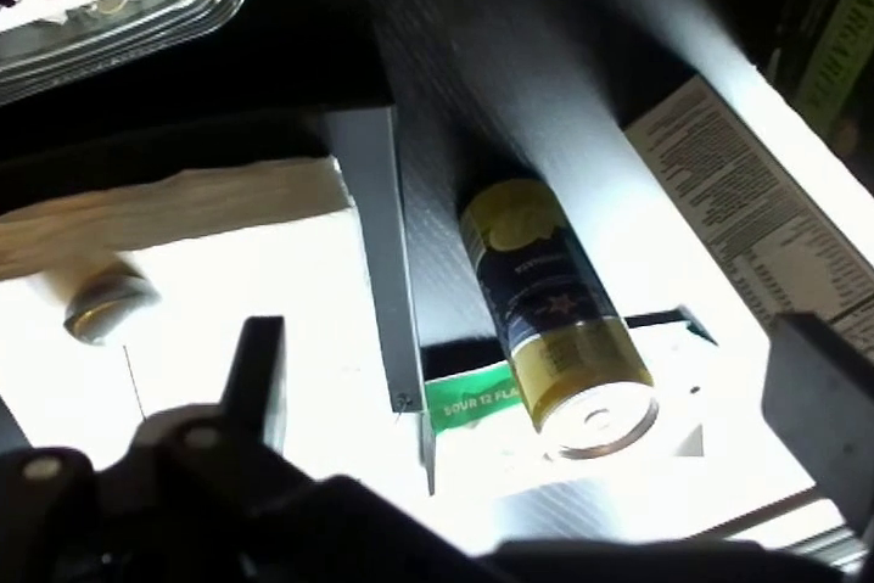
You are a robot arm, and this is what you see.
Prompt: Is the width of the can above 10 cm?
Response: No

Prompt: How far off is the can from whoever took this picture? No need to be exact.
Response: Roughly 41 cm

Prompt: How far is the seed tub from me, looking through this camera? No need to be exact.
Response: Roughly 32 cm

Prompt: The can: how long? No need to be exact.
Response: Roughly 15 cm

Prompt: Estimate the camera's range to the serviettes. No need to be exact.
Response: Roughly 37 cm

